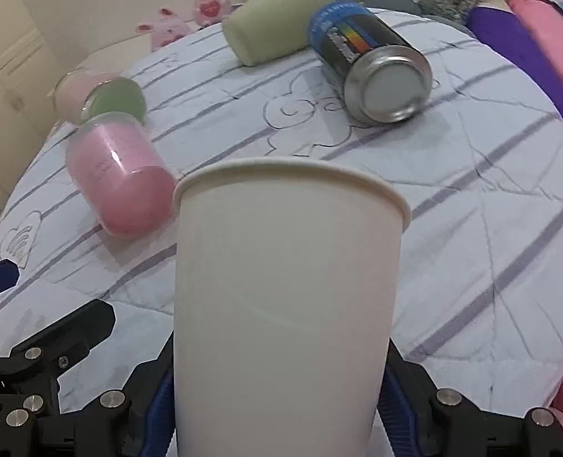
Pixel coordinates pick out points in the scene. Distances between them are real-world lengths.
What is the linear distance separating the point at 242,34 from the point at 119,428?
319 mm

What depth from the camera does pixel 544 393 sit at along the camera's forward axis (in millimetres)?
110

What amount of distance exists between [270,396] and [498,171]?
19.1 cm

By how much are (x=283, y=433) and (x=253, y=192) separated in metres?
0.05

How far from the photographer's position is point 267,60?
0.32m

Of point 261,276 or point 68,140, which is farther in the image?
point 68,140

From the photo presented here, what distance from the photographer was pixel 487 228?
160 millimetres

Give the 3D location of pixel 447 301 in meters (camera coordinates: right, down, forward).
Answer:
(0.077, 0.033, 0.143)

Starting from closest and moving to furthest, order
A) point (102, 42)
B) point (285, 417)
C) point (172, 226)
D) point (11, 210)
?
point (285, 417) → point (172, 226) → point (11, 210) → point (102, 42)

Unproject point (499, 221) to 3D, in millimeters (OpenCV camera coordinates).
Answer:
(118, -5, 160)

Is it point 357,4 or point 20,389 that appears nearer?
point 20,389

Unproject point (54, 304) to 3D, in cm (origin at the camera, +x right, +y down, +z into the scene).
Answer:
(-15.8, 5.1, 19.7)

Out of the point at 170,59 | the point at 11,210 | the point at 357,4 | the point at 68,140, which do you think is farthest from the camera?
the point at 170,59

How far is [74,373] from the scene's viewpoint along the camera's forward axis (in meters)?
0.16

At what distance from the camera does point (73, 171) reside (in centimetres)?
20.0

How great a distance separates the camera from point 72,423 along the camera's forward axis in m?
0.06

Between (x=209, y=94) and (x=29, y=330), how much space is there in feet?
0.84

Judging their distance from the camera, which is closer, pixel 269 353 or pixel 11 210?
pixel 269 353

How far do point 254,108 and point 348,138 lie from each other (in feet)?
0.30

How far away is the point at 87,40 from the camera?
55.70 inches

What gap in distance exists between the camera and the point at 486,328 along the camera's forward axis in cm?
13.1

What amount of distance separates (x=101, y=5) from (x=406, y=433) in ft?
6.04

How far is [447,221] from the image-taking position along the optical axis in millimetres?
168
